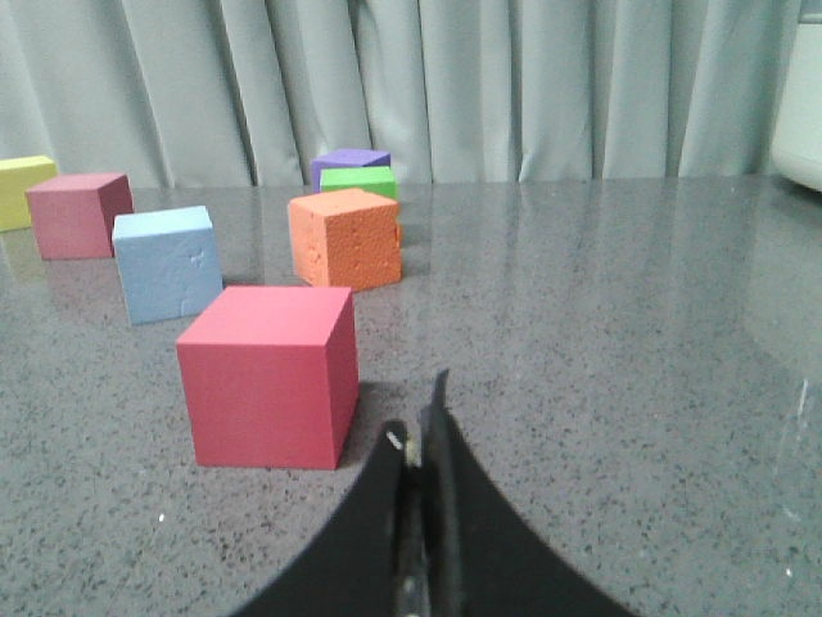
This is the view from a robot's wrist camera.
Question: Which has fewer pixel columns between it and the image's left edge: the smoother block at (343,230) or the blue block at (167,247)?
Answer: the blue block

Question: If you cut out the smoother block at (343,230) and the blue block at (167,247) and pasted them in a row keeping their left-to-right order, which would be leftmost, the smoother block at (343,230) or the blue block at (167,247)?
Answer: the blue block

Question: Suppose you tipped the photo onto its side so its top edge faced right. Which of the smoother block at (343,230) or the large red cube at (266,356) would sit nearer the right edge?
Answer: the smoother block

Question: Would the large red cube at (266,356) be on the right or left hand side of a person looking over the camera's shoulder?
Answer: left

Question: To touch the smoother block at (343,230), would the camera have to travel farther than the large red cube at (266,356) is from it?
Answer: yes

